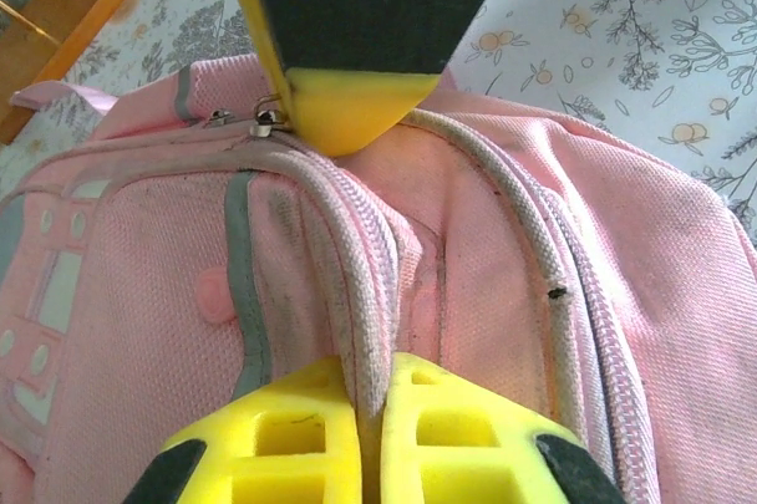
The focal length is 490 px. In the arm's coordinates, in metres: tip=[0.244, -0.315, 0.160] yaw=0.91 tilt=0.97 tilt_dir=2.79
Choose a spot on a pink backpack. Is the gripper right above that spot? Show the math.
Pink backpack: at (186, 258)
Going straight down, the gripper lands at: (503, 412)
Offset right in the picture: about -0.059 m
Offset up in the picture: about 0.037 m
Picture right, in the arm's axes = (cos(yaw), sin(yaw)) = (cos(0.91), sin(0.91)) = (0.614, 0.790)
Picture up, in the arm's axes = (-sin(yaw), cos(yaw)) = (-0.790, 0.614)
Move = offset right * picture right + offset up * picture up = -0.059 * (0.614, 0.790) + 0.037 * (-0.790, 0.614) = (-0.065, -0.024) m
New position = tip + move = (0.244, -0.315) + (-0.065, -0.024) = (0.179, -0.339) m
Length of the move = sqrt((-0.065)^2 + (-0.024)^2) = 0.069 m
Lined up (within 0.02 m)? 0.069 >= 0.02, so no
